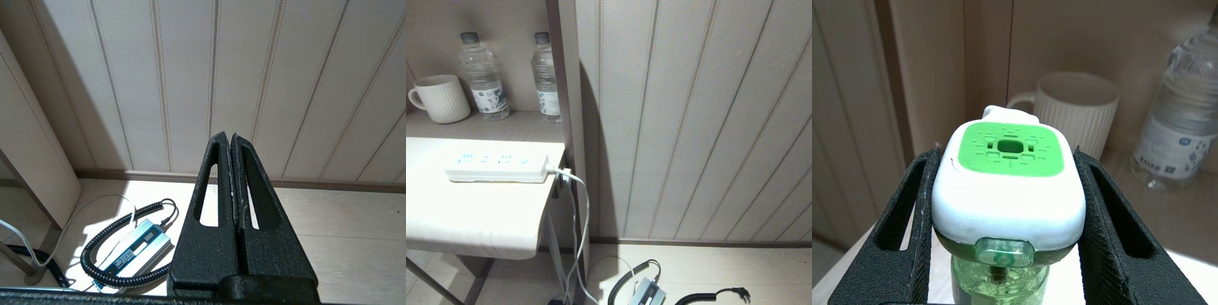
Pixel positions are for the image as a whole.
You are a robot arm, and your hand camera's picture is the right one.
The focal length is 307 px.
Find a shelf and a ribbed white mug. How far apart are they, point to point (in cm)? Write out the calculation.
Shelf: pixel (1217, 208), depth ≈ 33.6 cm
Ribbed white mug: pixel (1077, 110), depth ≈ 31.7 cm
Gap across the image ≈ 19.3 cm
Depth gap = 33.6 − 31.7 = 1.9 cm
Straight-line distance = √(gap across the image² + depth gap²) = √(19.3² + 1.9²) = 19.4 cm
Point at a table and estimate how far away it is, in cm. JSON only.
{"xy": [1217, 297], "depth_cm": 25.6}
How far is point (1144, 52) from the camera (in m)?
0.335
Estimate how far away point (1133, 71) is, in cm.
35.1
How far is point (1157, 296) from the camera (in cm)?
6.1
